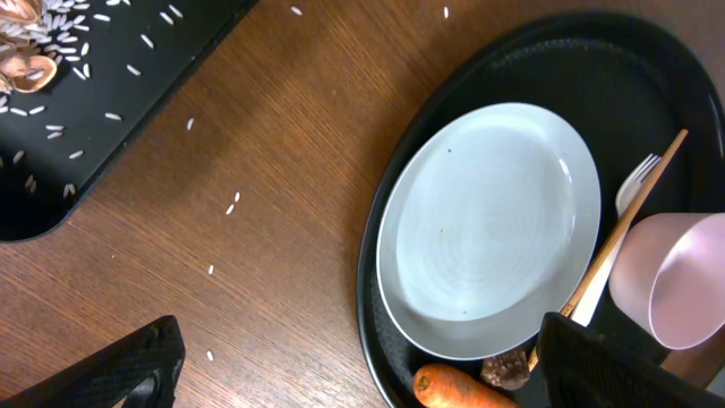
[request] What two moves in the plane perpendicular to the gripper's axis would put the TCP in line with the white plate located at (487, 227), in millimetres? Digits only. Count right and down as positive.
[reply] +93, +65
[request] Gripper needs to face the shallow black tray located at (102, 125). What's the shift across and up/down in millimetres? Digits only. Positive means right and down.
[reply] -132, -27
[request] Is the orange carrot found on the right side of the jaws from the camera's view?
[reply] Yep
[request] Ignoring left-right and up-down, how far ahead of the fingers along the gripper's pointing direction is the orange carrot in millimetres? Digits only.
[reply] 110
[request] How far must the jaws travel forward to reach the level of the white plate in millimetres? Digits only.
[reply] 170
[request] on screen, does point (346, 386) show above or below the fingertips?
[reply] Below
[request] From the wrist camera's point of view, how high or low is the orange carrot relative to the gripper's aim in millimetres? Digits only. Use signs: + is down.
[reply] +167
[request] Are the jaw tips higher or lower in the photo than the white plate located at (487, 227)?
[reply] Lower
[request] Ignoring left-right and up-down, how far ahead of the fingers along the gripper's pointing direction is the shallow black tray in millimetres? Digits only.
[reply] 112
